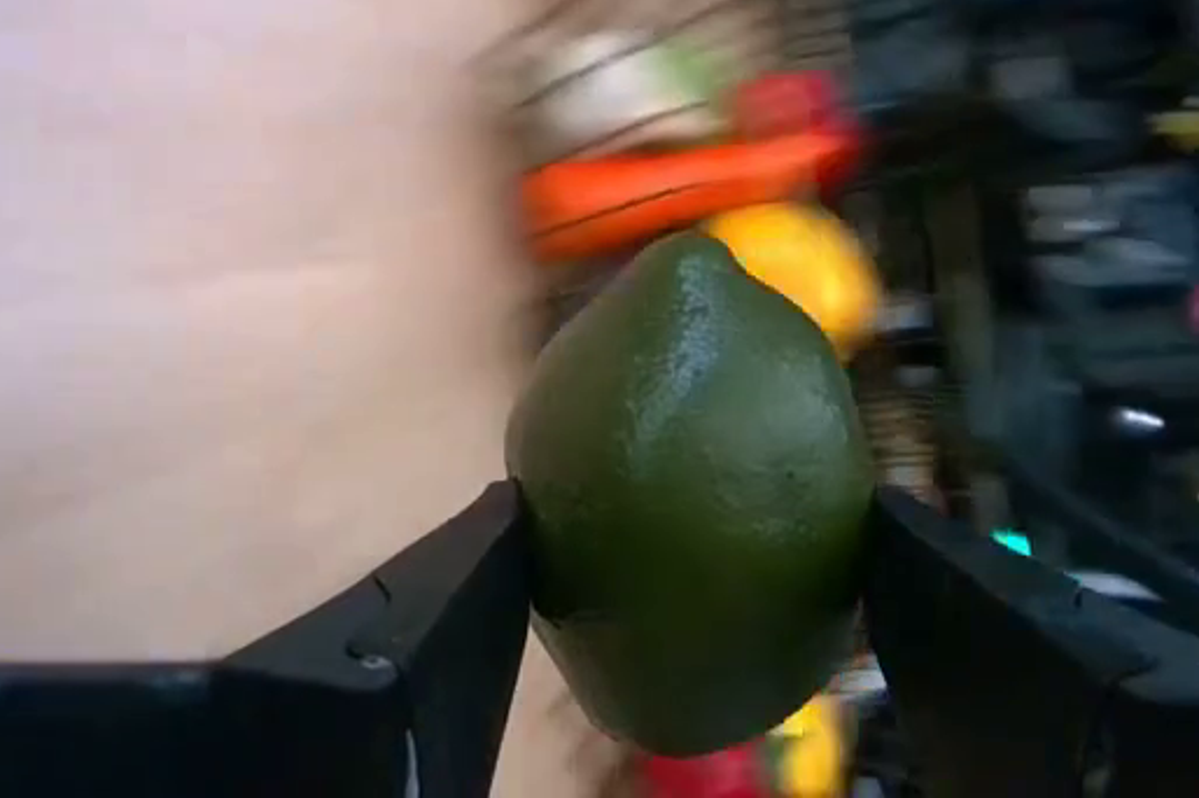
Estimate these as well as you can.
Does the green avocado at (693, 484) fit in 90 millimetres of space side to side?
Yes
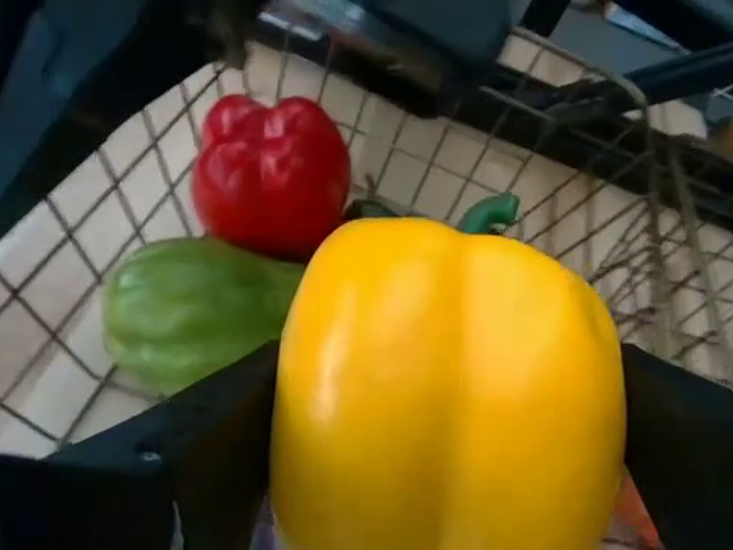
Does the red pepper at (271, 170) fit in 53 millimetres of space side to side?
No
